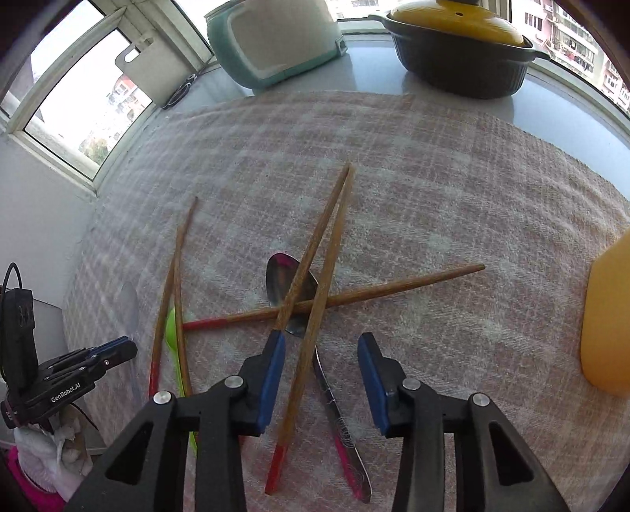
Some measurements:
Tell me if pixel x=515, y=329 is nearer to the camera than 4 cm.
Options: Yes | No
No
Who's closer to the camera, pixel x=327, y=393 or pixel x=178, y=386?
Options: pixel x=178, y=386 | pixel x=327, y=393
pixel x=327, y=393
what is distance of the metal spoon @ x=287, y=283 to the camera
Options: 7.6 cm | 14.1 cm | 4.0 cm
14.1 cm
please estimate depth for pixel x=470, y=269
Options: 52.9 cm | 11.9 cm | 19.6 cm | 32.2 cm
11.9 cm
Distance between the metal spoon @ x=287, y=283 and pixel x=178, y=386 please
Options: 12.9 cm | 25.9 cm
12.9 cm
